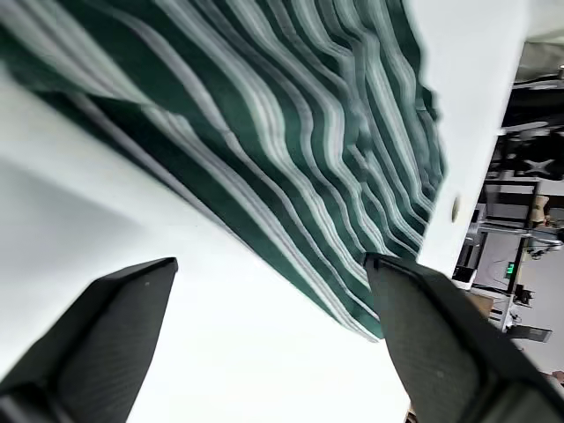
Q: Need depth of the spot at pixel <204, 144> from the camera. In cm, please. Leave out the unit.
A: 12.2
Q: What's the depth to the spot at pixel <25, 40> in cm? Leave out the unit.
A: 7.9
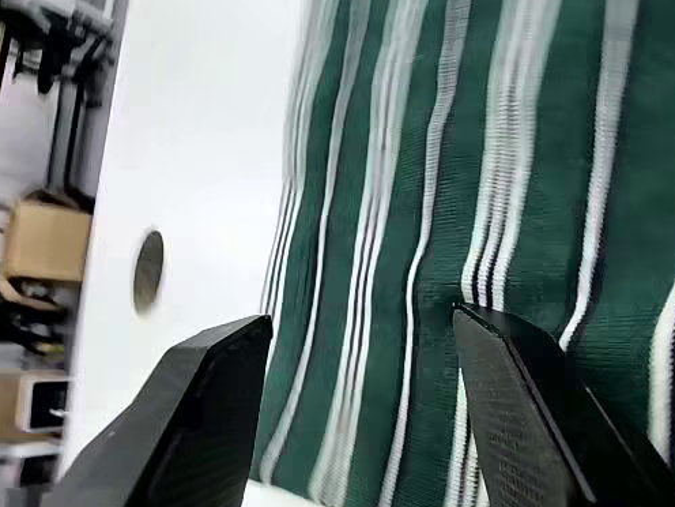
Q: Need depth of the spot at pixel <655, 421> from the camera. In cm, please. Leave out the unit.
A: 7.3
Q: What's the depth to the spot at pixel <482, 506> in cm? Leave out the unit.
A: 8.8
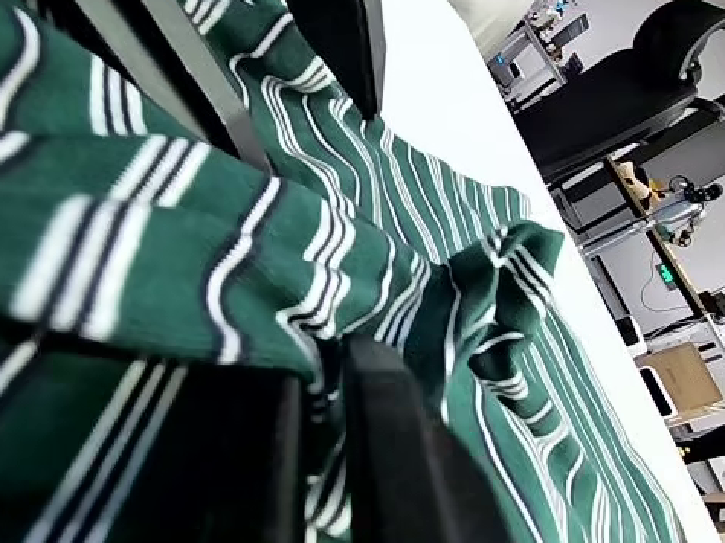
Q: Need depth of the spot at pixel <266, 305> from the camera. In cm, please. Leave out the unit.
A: 8.3
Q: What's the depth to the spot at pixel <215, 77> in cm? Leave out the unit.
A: 10.9
